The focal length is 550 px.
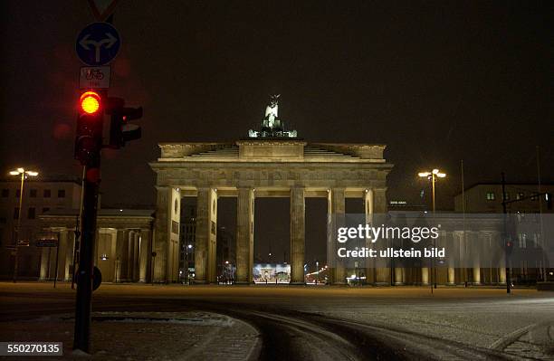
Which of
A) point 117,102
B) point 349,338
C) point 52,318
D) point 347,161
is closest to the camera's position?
point 117,102

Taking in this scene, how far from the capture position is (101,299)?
98.5 feet

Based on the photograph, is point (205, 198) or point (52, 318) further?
point (205, 198)

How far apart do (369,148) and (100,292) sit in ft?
136

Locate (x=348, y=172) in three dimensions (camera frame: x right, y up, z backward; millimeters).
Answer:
(8931, 1024, -68875)

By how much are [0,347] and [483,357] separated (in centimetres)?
923

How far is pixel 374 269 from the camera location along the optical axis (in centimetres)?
6681

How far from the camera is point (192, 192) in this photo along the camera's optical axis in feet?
252

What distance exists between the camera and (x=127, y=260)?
74750 mm

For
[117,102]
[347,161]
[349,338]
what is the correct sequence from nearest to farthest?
[117,102], [349,338], [347,161]

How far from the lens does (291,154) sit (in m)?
69.6

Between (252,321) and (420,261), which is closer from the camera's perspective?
(252,321)

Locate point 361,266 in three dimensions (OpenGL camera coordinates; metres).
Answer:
(11.37, -11.55, -73.62)

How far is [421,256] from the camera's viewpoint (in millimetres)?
74312

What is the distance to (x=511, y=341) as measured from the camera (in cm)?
1331

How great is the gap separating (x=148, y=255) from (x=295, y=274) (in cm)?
2046

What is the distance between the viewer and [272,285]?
68250mm

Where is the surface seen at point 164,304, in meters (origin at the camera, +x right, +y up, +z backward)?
(-5.35, -5.89, -26.03)

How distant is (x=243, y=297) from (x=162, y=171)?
38.2m

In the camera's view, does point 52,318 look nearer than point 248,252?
Yes

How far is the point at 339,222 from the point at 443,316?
156 feet

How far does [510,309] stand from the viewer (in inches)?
950

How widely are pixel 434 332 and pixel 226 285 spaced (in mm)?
50331
